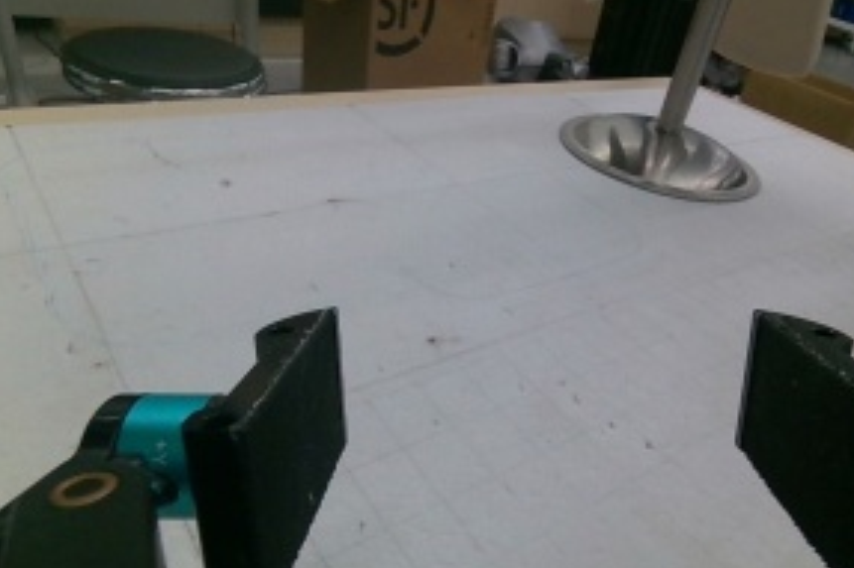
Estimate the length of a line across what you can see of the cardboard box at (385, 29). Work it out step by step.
True span ≈ 55.7 cm
Edge pixels: (305, 29), (492, 29)
Apparent span = 492 − 305 = 187 px
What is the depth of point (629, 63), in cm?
223.4
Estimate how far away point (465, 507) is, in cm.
19.4
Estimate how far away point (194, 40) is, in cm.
119.7
